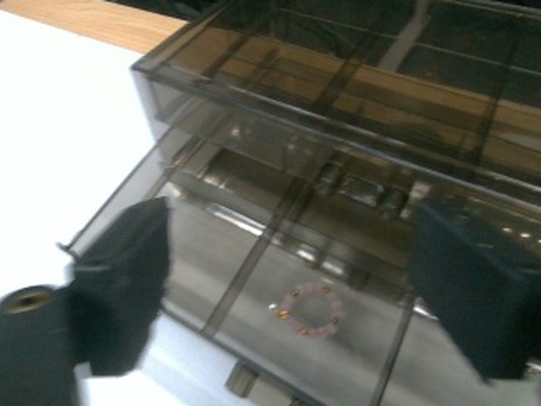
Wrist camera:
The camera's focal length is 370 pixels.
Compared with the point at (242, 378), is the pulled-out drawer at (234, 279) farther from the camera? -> Yes
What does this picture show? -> A robot gripper's dark fingers are in front of a see-through smoky plastic drawer unit with a pink beaded ring in its open drawer.
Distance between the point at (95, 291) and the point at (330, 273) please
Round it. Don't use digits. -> Seven inches
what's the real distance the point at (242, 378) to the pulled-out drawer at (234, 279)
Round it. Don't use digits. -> Three inches
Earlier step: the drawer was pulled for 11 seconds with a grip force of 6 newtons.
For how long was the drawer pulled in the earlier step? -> The drawer was pulled for 11 seconds.
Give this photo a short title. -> Beaded bracelet in a clear drawer
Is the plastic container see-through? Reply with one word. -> Yes
